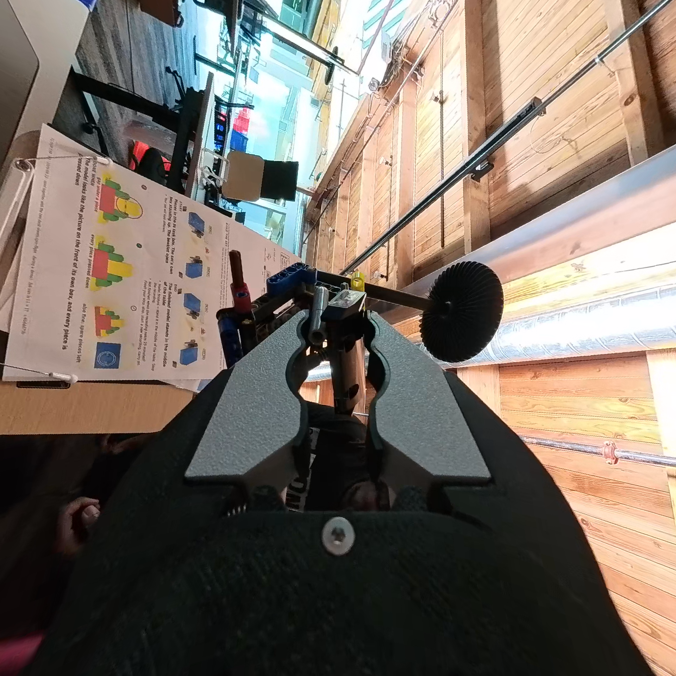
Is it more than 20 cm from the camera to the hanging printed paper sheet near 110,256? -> yes
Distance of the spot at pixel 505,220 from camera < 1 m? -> no
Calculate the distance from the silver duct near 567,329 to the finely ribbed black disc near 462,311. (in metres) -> approx 0.761 m
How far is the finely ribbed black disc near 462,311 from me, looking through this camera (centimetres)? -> Looks like 107.0 cm.
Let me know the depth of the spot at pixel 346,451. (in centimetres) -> 40.9 cm.
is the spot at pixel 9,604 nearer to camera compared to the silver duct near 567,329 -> yes
